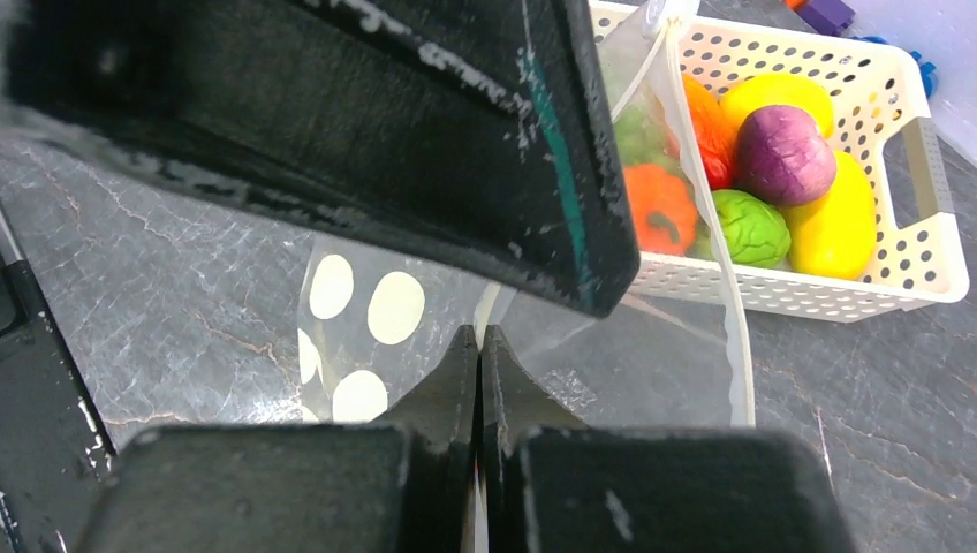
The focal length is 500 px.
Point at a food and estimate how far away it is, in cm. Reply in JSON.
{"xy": [788, 167], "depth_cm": 32.1}
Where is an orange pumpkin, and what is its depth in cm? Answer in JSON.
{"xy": [713, 127], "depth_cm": 38.0}
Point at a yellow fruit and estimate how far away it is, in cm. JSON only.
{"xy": [774, 89], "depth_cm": 38.5}
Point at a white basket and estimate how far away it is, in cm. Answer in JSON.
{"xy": [914, 277], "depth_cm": 33.3}
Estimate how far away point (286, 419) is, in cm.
33.3
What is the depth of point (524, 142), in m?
0.069
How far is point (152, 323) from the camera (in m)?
0.350
